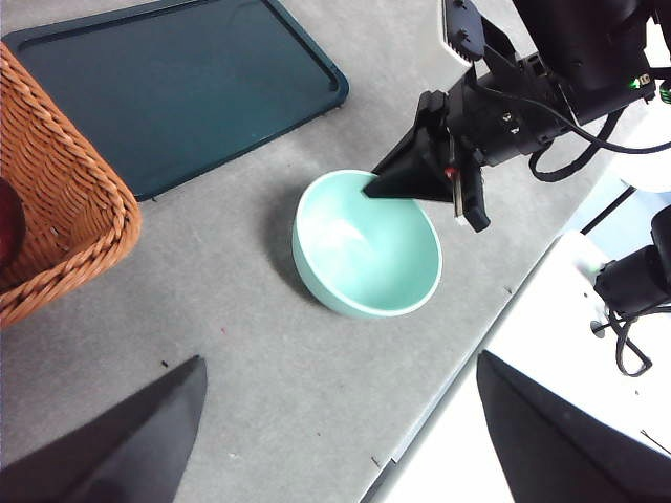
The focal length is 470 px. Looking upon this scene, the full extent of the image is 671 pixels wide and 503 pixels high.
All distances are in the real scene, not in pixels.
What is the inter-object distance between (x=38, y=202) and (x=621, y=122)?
2.519ft

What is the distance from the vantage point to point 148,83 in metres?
0.393

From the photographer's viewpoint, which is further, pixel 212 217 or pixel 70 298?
pixel 212 217

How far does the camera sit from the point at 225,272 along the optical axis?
35.2 cm

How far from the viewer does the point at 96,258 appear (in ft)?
0.843

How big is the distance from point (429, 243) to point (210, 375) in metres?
0.193

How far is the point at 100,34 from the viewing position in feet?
1.294

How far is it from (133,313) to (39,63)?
0.689 ft

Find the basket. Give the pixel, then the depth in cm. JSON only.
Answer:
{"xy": [64, 210], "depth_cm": 29.9}

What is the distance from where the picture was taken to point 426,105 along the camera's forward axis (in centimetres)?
37.0

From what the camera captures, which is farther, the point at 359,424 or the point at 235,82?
the point at 235,82

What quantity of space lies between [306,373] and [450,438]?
12.6cm

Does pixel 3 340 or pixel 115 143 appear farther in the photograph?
pixel 115 143

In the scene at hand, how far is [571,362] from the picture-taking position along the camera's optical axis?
462 millimetres

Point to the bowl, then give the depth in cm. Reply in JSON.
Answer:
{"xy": [366, 245], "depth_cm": 41.7}

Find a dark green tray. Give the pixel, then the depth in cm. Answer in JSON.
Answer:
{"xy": [178, 84], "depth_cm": 40.6}

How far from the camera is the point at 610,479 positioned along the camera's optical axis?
0.070 meters

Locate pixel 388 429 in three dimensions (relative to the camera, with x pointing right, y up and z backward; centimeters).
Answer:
(3.3, -13.1, -35.2)

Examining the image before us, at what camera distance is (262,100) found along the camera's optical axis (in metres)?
0.438

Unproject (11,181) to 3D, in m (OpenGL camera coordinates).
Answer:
(-0.216, 0.046, -0.311)
